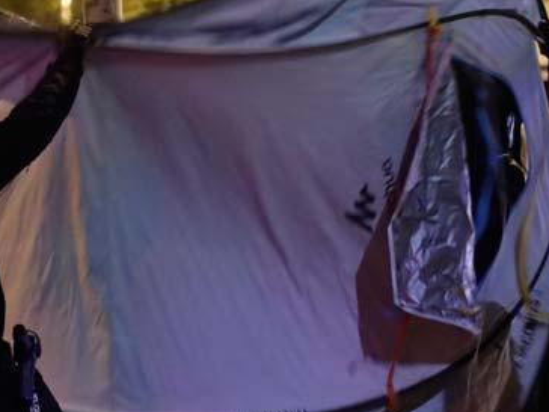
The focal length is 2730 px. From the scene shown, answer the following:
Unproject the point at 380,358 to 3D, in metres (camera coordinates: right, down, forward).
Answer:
(0.36, 0.52, 9.29)

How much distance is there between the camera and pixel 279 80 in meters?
9.33

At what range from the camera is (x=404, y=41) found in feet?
30.2

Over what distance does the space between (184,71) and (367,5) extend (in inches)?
26.1

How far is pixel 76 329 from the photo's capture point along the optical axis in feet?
31.4

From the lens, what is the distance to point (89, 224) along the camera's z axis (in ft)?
31.2

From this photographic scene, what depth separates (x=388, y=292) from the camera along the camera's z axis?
30.3 ft

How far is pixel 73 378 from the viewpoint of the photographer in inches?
376

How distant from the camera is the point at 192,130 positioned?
9383mm

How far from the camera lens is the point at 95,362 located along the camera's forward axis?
954cm

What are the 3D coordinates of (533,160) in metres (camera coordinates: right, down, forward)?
(0.86, -0.15, 9.18)

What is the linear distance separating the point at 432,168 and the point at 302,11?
2.23 feet

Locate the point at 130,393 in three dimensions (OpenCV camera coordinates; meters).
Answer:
(-0.50, 0.65, 9.50)

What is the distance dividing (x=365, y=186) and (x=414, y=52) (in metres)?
0.48

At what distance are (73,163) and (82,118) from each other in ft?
0.56

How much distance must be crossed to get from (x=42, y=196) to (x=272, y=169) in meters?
0.84

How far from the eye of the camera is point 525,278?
9142mm

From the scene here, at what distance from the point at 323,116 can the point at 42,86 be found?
41.9 inches
